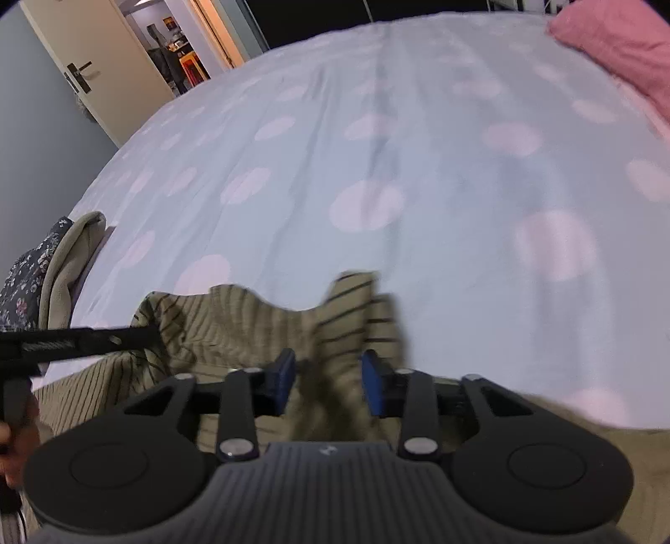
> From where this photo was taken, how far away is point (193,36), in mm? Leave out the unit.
2566
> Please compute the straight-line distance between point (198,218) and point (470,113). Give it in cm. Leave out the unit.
42.4
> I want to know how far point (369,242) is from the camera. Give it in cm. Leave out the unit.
29.1
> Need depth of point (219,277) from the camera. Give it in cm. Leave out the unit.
32.2
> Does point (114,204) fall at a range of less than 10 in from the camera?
no
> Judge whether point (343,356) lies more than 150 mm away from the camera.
yes
